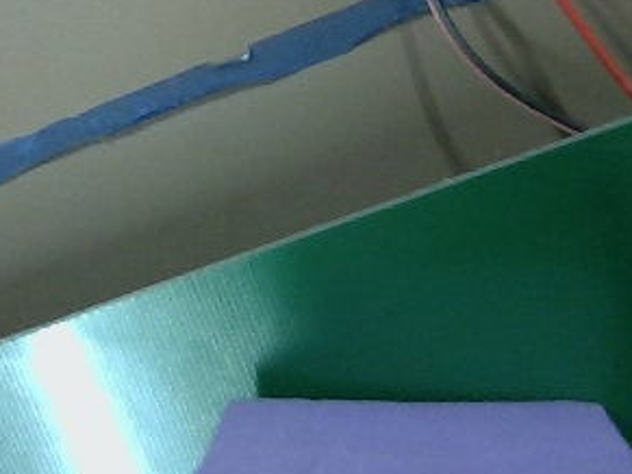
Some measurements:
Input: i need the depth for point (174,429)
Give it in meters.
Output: 0.177 m or so.
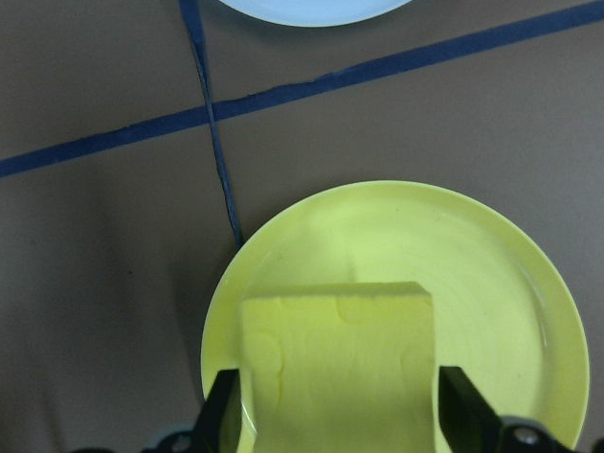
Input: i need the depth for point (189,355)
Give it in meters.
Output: 0.257 m or so.
